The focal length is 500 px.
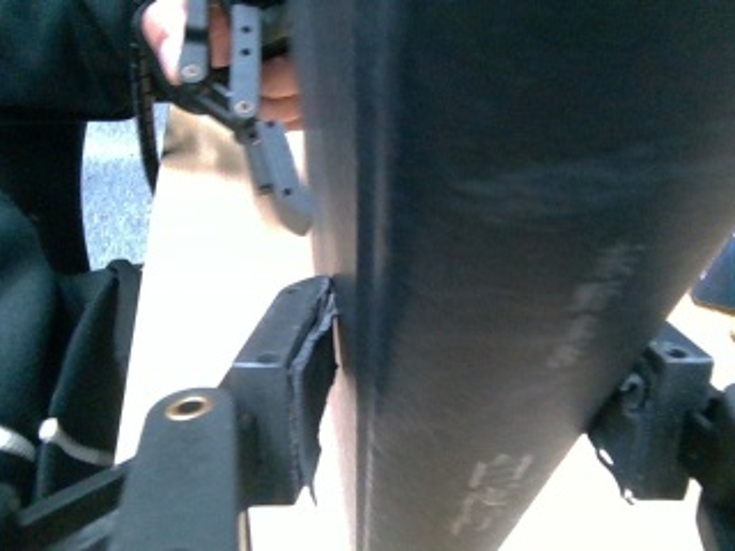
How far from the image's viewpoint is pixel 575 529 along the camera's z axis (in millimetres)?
188

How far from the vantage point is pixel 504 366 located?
0.06 metres

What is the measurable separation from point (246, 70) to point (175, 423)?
16.2cm

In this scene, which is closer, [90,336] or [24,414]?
[24,414]

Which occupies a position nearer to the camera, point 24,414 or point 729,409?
point 729,409

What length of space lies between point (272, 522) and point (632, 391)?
0.16 metres

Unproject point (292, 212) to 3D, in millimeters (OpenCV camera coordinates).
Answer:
(-27, -23, 185)

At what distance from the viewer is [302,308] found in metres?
0.09

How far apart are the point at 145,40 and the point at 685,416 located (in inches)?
9.70

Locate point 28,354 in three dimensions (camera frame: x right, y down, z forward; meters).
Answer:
(-0.154, 0.036, 0.241)

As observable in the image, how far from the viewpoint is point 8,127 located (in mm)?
410

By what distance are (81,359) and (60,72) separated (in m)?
0.19

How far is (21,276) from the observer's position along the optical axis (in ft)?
0.91

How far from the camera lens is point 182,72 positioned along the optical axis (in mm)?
194

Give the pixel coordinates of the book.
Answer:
(563, 230)

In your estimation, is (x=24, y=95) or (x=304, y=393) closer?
(x=304, y=393)

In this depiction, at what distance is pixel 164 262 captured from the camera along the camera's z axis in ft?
0.92

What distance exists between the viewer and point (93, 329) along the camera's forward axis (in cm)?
28.1
